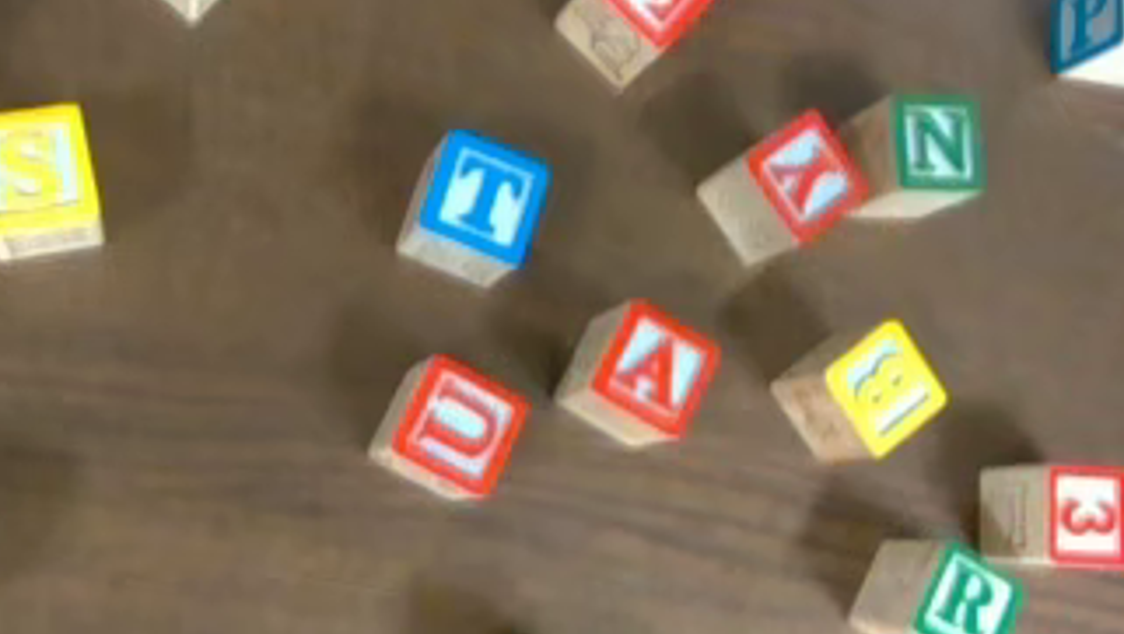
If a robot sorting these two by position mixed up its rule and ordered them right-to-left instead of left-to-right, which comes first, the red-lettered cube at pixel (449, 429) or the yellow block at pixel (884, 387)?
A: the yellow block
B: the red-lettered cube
A
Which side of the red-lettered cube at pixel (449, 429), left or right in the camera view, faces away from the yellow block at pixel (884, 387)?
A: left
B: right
A
